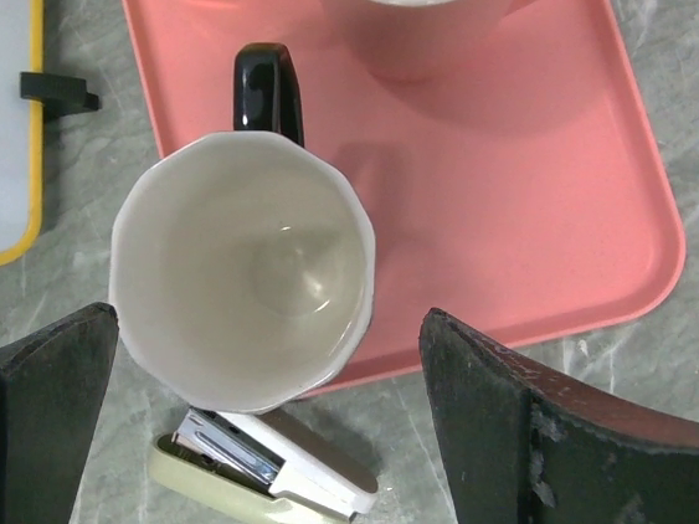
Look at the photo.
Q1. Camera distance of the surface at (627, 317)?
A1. Roughly 24.5 centimeters.

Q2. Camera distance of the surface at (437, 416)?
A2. Roughly 13.5 centimeters.

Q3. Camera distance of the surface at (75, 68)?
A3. Roughly 28.0 centimeters.

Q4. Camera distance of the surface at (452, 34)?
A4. Roughly 19.1 centimeters.

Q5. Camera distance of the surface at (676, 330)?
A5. Roughly 25.9 centimeters.

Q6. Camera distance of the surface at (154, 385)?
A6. Roughly 27.5 centimeters.

